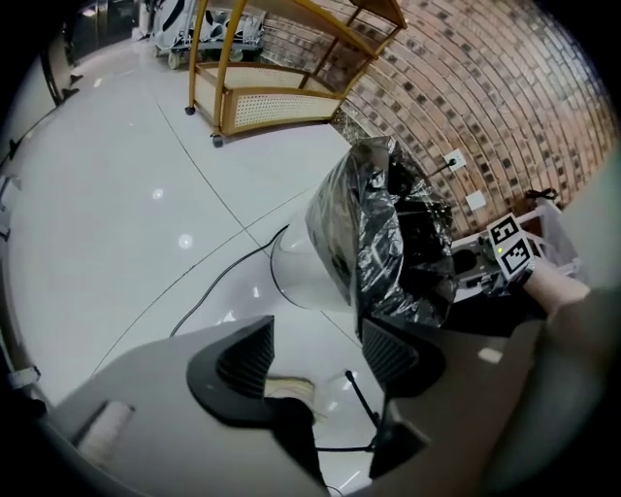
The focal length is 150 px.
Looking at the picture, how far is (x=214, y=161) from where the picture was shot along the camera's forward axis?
35.6 cm

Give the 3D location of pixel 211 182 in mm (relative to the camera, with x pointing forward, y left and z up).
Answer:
(338, 286, 179)

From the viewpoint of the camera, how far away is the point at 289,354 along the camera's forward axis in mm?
313

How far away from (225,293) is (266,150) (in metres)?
0.47

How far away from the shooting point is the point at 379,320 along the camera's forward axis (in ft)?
0.23

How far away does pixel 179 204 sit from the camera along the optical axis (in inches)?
11.27

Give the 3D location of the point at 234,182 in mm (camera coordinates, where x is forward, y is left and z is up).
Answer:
(371, 230, 186)

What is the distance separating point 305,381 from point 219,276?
0.34 metres

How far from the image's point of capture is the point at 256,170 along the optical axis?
416mm

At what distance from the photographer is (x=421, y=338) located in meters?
0.04

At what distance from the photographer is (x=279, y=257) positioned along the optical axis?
1.163 ft

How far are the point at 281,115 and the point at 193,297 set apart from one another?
0.64 metres

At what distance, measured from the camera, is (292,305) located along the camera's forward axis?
35.6 centimetres

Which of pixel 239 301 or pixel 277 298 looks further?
pixel 277 298

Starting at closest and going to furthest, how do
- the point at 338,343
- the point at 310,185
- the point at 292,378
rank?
the point at 292,378 → the point at 338,343 → the point at 310,185

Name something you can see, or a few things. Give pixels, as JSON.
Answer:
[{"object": "shoe", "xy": [286, 388]}, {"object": "wastebasket", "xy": [296, 277]}]

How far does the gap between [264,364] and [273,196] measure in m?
0.42

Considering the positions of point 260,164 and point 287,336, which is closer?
point 287,336
